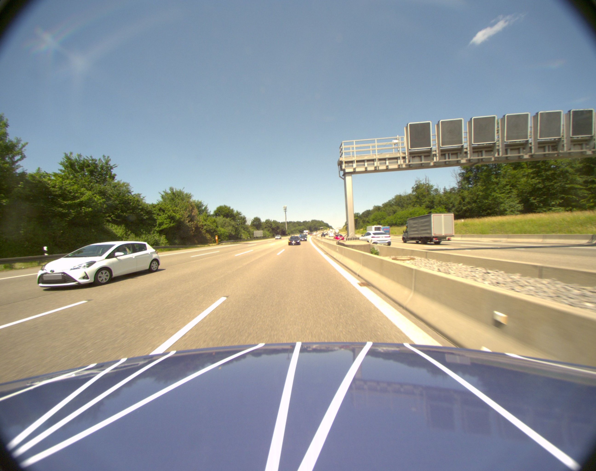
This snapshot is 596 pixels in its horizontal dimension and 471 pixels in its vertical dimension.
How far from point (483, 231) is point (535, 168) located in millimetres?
36894

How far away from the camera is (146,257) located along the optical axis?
933 centimetres

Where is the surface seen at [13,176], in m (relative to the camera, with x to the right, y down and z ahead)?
(-23.80, -5.13, 17.42)

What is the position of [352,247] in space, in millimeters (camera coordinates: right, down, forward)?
(2961, 519, 11665)

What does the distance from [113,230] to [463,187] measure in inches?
3609

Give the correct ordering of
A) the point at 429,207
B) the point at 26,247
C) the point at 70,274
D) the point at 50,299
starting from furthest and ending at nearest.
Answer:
the point at 429,207 > the point at 26,247 > the point at 70,274 > the point at 50,299

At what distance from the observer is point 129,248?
8697 mm

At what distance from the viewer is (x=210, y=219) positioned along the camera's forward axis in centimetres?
5724

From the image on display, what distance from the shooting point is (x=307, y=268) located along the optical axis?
34.7ft

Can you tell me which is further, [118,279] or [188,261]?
[188,261]

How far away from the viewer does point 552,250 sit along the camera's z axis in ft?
47.9

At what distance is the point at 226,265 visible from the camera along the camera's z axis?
12.2 meters

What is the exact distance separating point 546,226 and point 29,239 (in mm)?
53426

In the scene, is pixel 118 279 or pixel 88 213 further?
pixel 88 213

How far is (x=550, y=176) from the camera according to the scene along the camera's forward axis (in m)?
48.5

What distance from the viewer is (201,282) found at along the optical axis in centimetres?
789

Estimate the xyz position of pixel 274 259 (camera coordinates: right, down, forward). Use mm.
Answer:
(-1681, 1510, 14485)

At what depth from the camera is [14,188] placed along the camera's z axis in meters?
18.0

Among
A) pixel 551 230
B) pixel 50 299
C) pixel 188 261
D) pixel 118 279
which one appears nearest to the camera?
pixel 50 299

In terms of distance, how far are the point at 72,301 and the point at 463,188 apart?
9066 centimetres

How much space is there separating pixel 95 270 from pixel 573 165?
262 ft

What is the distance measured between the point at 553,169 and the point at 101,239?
8481cm

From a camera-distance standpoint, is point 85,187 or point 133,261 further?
point 85,187
